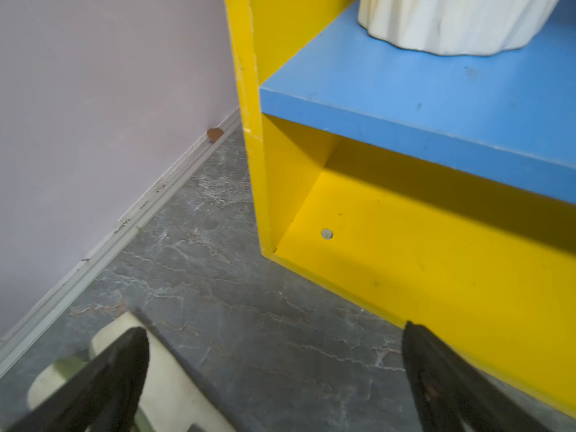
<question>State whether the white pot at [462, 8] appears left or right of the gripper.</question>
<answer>right</answer>
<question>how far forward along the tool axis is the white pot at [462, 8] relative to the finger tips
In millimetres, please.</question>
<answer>Around 74 millimetres to go.</answer>
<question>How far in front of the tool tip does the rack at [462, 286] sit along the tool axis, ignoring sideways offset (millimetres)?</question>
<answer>Roughly 77 millimetres ahead of the tips.</answer>
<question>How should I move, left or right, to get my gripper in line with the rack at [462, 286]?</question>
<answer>Right, I think.</answer>
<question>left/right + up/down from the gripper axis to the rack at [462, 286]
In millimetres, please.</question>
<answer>Move 137 millimetres right and 53 millimetres down.</answer>
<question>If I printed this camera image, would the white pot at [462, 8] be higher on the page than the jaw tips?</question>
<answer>Yes.</answer>
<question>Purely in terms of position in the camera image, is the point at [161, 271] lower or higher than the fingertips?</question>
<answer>In the camera image, the point at [161, 271] appears higher than the fingertips.</answer>
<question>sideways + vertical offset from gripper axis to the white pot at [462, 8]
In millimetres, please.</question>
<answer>Move 84 millimetres right and 103 millimetres up.</answer>
